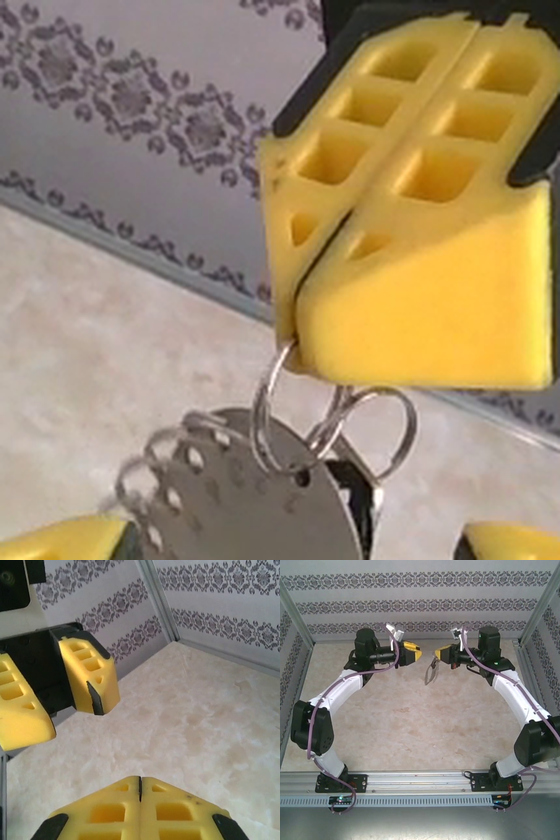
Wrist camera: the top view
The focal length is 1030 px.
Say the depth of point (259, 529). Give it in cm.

15.6 cm

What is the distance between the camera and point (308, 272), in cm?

14.8 cm

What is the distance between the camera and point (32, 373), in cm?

58.9 cm

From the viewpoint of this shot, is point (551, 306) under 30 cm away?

Yep

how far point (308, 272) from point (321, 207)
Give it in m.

0.012 m

